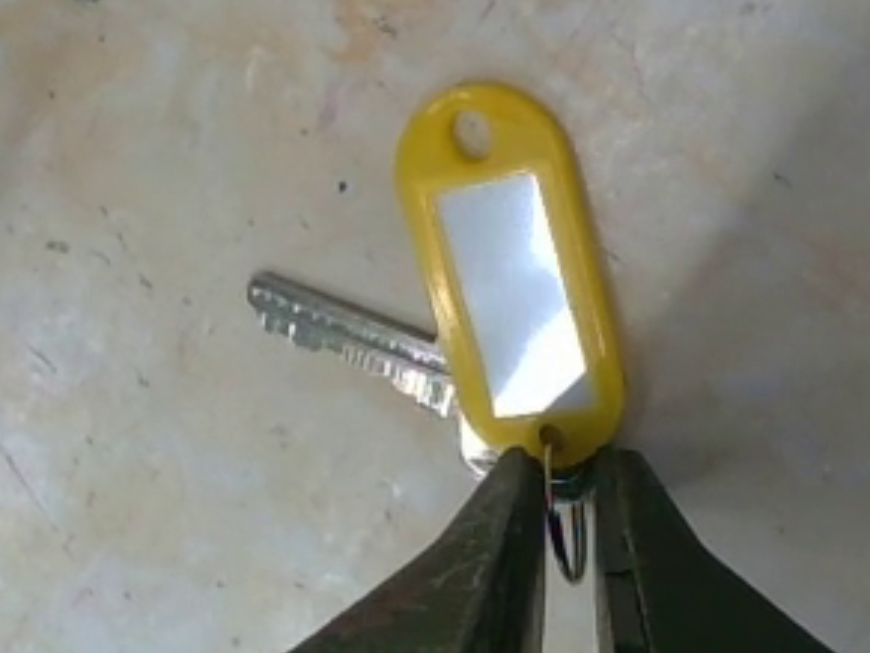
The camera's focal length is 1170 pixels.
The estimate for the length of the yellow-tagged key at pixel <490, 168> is 5 cm.
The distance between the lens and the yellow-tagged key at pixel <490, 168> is 14 cm.
